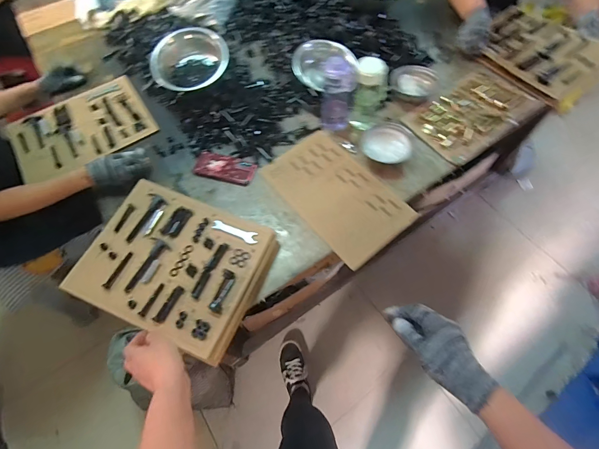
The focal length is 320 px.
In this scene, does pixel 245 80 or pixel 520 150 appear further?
pixel 520 150

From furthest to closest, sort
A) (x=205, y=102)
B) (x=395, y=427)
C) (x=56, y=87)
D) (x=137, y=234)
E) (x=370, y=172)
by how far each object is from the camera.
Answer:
(x=395, y=427), (x=56, y=87), (x=205, y=102), (x=370, y=172), (x=137, y=234)

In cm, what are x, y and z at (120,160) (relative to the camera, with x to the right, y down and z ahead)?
(-48.1, -17.5, 86.8)

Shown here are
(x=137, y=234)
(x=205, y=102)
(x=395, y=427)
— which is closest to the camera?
(x=137, y=234)

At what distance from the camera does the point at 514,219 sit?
1718mm

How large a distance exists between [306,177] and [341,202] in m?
0.127

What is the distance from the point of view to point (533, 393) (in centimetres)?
131.5

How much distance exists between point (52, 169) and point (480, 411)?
1.185 metres

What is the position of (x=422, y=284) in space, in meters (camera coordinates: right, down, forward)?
(0.580, 0.281, 1.498)

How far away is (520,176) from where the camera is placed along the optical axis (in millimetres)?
1685

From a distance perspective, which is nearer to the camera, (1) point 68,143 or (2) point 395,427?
(1) point 68,143

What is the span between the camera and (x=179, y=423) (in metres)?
0.435

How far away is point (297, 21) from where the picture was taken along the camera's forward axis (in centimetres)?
121.7

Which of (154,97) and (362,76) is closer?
(362,76)

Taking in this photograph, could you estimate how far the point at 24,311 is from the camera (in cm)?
142.6

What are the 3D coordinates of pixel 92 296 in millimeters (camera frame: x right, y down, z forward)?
(-458, 158, 728)

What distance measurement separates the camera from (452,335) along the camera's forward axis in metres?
0.428

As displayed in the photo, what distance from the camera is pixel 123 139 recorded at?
39.84 inches

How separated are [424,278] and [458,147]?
0.785m

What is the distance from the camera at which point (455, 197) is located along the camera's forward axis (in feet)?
5.016

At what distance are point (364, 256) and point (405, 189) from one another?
220mm

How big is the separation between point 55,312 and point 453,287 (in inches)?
71.70

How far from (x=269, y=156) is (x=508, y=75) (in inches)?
33.57
